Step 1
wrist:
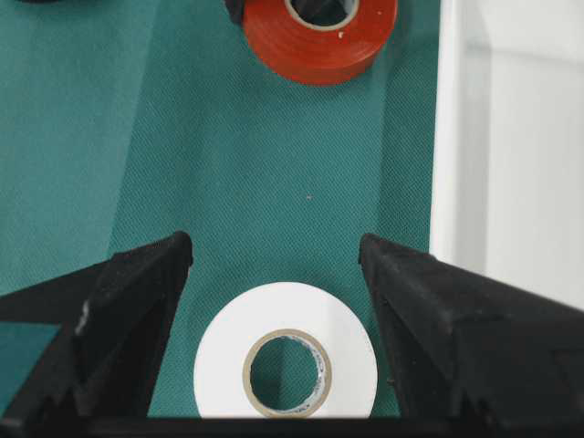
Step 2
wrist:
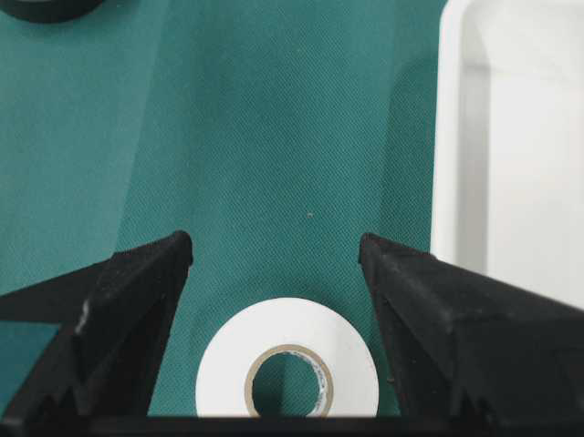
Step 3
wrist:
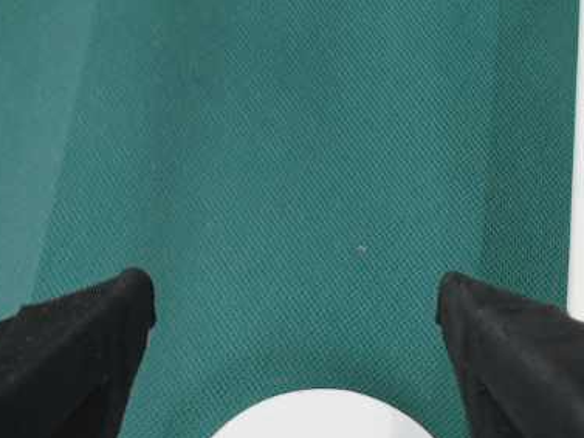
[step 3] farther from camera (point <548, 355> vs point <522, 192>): point <522, 192>
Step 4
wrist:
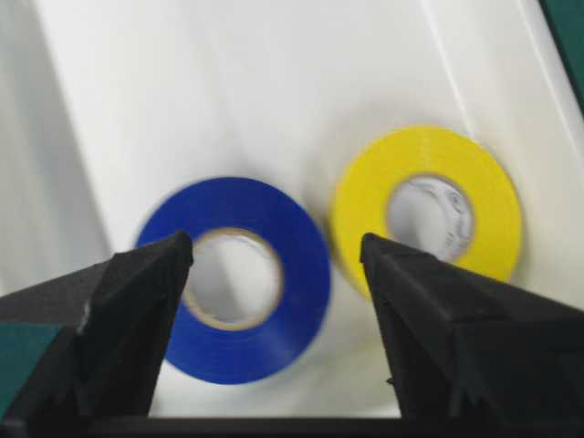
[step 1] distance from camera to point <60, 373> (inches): 3.2
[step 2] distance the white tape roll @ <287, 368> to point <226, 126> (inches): 4.7
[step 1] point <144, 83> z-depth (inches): 11.1
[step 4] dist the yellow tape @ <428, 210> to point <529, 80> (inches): 2.5
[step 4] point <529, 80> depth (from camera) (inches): 9.0
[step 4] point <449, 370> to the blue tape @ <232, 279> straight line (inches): 5.4
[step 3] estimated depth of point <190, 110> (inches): 11.4
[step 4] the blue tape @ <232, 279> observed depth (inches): 8.8
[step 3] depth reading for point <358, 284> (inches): 10.9
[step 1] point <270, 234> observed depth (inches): 10.8
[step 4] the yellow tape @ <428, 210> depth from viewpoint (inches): 9.7
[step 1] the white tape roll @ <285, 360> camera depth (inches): 10.3
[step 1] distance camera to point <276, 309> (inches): 9.7
